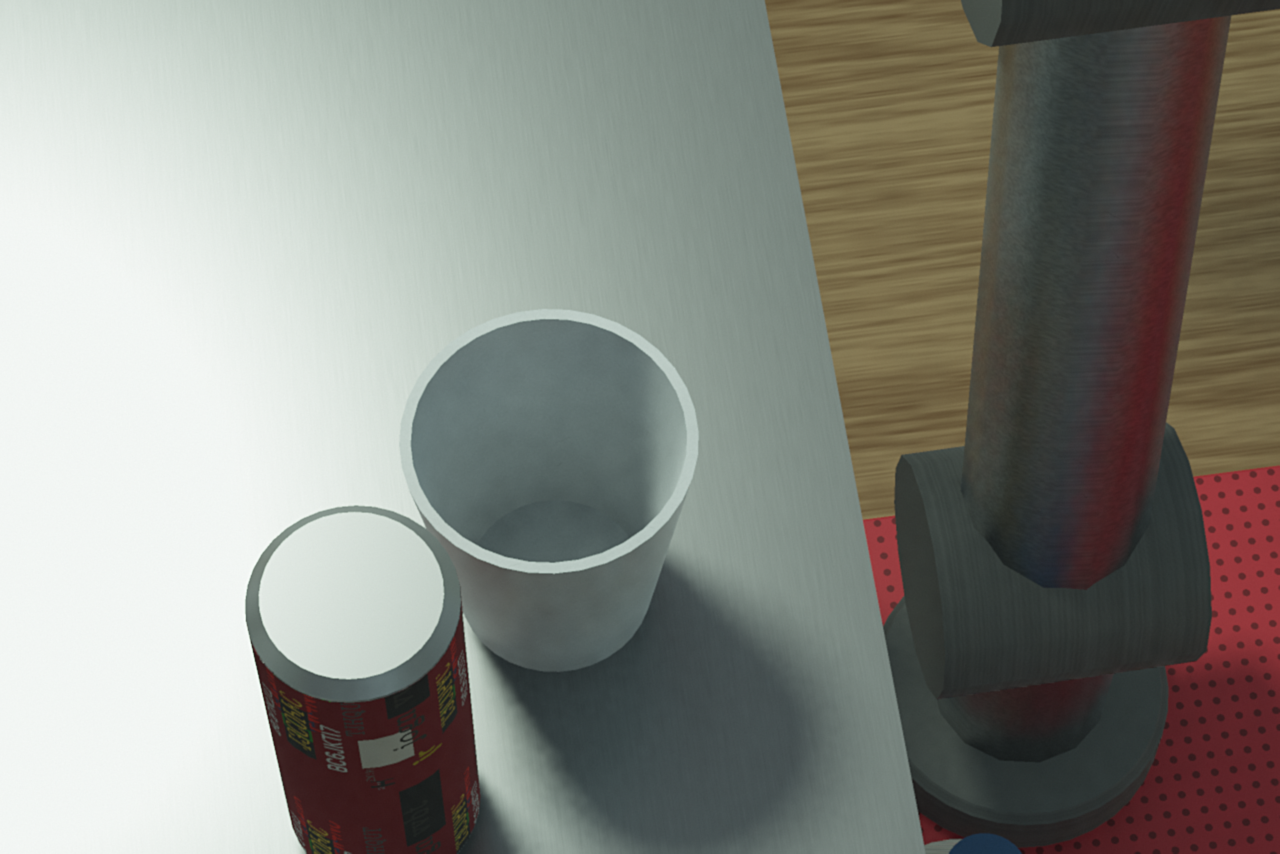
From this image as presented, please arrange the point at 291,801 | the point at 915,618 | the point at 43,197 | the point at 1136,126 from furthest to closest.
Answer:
the point at 915,618, the point at 1136,126, the point at 43,197, the point at 291,801

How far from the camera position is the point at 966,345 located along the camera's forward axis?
8.196ft

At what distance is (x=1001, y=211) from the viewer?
50.26 inches

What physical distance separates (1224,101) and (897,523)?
3.805 ft

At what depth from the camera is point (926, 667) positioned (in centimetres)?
149.1

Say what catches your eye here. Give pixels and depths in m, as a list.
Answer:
- cup [551, 479]: 1.012 m

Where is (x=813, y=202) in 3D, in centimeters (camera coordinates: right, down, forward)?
(12.5, -16.2, 255.4)

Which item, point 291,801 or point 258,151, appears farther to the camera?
point 258,151

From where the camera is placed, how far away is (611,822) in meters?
0.978

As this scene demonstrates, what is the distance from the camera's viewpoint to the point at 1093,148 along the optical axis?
121.7 centimetres

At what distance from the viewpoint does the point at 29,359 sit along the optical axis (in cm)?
104.7

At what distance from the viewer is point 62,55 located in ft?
3.602

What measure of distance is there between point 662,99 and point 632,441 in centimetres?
15.2

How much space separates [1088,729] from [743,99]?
56.3 centimetres

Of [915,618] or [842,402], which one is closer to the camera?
[915,618]

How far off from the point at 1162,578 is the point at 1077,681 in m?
0.089

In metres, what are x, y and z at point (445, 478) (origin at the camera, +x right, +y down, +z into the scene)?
(-0.054, 0.014, 0.975)

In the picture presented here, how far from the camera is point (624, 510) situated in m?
1.008
